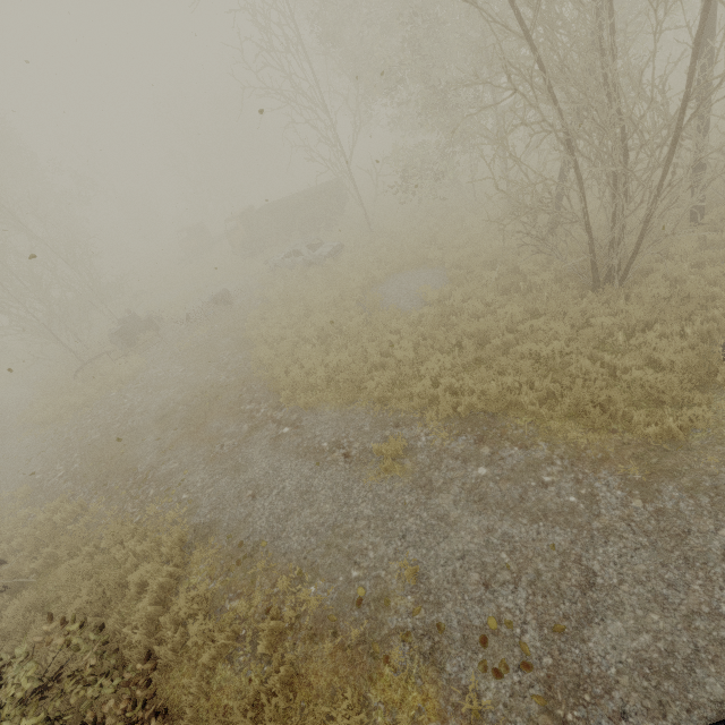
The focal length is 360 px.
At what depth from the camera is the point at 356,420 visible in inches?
343

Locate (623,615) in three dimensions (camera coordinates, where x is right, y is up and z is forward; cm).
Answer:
(317, -307, 439)

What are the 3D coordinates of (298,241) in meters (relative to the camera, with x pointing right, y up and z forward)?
(-3.31, 6.23, 18.72)

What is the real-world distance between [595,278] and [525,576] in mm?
7209

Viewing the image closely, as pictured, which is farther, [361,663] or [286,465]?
[286,465]

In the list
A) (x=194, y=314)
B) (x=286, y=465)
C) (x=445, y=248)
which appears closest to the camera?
(x=286, y=465)

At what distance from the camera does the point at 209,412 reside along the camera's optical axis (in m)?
11.3

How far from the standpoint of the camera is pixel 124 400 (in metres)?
14.1

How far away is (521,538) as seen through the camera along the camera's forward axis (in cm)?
546

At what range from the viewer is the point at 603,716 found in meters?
3.84

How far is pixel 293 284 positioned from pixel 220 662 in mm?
14245

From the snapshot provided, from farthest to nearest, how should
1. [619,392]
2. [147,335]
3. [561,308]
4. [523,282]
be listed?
[147,335] > [523,282] > [561,308] > [619,392]

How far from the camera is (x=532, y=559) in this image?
5.20 m

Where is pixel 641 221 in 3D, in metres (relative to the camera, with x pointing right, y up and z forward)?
(5.88, 2.97, 7.63)

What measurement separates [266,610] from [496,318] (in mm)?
7836

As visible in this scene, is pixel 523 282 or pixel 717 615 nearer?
pixel 717 615

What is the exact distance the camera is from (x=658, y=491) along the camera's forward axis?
17.4 ft

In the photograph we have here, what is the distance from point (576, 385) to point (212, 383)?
1102 cm

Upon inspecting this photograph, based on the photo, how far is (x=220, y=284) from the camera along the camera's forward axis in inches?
888

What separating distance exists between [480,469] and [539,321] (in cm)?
402

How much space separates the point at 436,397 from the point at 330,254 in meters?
11.8

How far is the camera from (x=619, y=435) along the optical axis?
6.20 metres

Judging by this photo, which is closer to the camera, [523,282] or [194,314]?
[523,282]
